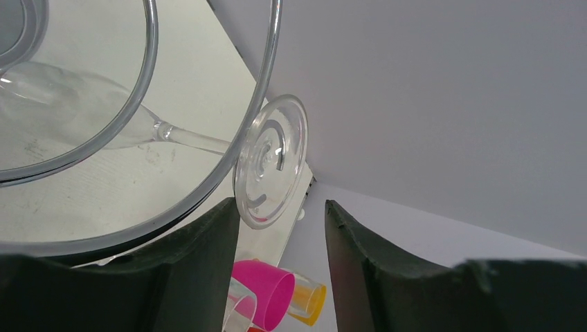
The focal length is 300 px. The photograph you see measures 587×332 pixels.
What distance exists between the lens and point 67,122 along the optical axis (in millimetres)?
278

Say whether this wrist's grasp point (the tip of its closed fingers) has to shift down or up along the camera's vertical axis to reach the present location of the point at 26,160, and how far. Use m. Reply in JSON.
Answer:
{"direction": "up", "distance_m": 0.025}

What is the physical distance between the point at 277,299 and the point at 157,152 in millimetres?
267

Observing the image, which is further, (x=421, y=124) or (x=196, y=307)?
(x=421, y=124)

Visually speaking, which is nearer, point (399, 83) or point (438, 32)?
point (438, 32)

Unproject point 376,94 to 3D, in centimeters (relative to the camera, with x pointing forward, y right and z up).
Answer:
(44.4, 12.6, 11.2)

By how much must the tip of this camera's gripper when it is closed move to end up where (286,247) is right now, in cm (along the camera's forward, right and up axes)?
(73.6, -1.2, -21.2)

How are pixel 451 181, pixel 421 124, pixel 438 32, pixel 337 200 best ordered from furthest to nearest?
pixel 337 200 → pixel 451 181 → pixel 421 124 → pixel 438 32

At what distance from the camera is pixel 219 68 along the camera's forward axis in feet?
1.44

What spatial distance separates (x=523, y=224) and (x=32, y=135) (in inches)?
32.84

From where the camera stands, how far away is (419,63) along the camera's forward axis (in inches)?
14.06

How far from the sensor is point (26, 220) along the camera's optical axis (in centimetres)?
26.8

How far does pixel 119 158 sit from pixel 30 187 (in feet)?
0.28

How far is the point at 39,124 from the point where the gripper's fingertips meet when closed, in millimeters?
250

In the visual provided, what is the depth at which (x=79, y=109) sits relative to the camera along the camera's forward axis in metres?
0.28

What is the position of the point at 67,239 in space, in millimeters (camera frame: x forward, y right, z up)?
(304, -230, -72)

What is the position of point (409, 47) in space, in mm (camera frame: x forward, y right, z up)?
(342, 135, 141)

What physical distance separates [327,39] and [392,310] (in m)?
0.38

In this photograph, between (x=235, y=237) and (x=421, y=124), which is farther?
(x=421, y=124)

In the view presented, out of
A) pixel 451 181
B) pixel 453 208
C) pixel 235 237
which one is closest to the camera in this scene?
pixel 235 237

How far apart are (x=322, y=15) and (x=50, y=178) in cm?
33.2

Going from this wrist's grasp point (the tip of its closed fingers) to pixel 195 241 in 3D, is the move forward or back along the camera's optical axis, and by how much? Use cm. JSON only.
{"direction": "back", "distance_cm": 6.1}

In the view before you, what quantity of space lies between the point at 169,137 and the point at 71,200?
13.2cm

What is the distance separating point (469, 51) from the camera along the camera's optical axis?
315 mm

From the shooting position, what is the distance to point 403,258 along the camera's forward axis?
0.08 m

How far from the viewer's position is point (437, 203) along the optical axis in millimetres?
725

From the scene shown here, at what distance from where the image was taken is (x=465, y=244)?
75.0 cm
